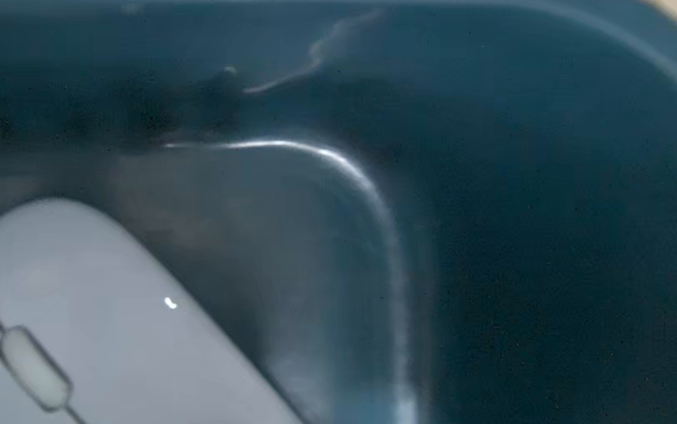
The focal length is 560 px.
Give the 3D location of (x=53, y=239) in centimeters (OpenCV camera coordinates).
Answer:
(-5.1, 0.5, 9.3)

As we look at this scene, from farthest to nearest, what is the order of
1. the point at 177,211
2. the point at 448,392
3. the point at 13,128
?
1. the point at 448,392
2. the point at 177,211
3. the point at 13,128

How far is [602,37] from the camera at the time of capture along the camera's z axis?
0.074 meters

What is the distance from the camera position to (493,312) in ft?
0.411

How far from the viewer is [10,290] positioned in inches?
3.50

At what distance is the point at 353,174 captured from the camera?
0.127m

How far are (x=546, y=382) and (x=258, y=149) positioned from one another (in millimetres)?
66

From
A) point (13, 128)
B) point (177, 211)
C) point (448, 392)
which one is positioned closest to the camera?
point (13, 128)

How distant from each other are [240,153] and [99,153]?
0.029 meters

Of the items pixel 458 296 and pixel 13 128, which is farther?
pixel 458 296

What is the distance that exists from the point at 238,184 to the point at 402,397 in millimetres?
60

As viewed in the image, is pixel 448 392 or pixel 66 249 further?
pixel 448 392

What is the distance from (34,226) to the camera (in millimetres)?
92

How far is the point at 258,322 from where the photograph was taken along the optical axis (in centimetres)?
12.1

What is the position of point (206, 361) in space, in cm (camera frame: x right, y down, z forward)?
(-2.4, 2.6, 10.2)

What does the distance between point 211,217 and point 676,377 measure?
76 millimetres

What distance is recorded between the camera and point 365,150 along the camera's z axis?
124 millimetres

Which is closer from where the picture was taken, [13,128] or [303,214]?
[13,128]

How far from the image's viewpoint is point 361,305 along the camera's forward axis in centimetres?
13.1

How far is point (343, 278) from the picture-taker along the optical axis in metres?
0.129

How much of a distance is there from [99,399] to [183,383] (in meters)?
0.016

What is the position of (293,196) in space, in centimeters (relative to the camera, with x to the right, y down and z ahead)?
(-1.0, -0.3, 12.2)

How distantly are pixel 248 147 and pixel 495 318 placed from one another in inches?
2.26
